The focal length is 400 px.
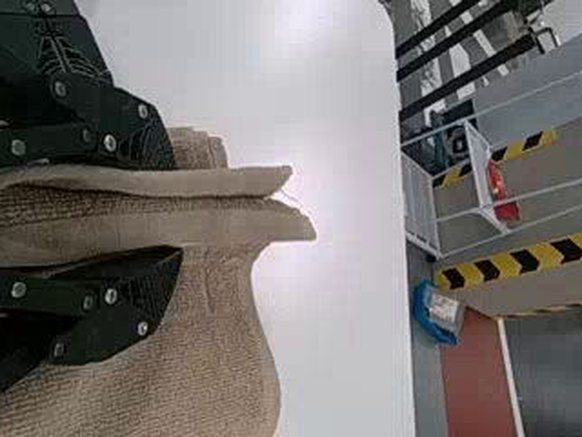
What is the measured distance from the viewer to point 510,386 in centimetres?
245.1

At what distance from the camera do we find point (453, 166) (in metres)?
2.34

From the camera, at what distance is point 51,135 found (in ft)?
0.47

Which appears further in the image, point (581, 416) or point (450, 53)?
point (450, 53)

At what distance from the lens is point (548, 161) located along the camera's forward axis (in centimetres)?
192.3

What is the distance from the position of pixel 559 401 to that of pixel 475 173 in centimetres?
239.2

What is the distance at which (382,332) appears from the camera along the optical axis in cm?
38.9

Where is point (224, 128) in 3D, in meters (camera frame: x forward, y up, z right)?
(0.343, 0.077, -0.056)

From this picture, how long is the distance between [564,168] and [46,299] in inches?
88.57

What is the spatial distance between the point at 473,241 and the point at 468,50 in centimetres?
350.8

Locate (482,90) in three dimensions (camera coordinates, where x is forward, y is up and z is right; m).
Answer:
(2.404, 0.810, 1.212)

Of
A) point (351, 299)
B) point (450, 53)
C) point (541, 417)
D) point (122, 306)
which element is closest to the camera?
point (122, 306)

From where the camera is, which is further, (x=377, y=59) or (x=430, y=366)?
(x=430, y=366)

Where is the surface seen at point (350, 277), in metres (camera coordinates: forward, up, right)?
(0.385, -0.058, 0.058)

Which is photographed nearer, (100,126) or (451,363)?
(100,126)

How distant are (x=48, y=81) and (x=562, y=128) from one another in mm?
2353

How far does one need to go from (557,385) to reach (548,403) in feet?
1.19

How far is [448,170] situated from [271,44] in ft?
7.12

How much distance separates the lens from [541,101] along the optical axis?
2.05 meters

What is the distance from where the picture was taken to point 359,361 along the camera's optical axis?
35.4 centimetres

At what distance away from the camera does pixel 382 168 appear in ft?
1.63

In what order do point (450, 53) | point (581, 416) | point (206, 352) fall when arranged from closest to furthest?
point (206, 352), point (581, 416), point (450, 53)

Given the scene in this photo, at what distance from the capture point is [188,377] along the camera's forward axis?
0.755 feet
